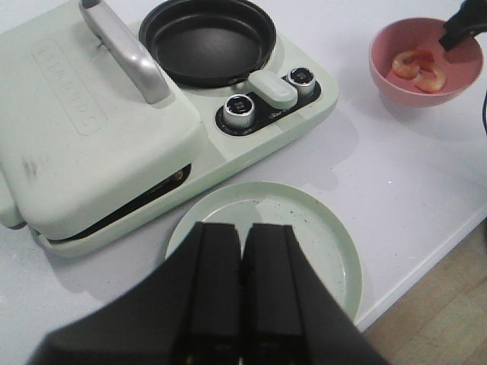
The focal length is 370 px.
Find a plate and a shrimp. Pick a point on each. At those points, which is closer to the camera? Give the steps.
Plate: at (244, 204), depth ≈ 40.6 cm
Shrimp: at (406, 68), depth ≈ 51.0 cm
Depths: 40.6 < 51.0
Closer: plate
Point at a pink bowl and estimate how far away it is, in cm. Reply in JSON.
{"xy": [406, 34], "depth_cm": 49.3}
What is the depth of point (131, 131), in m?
0.317
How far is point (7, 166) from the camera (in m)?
0.313
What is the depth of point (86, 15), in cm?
34.8
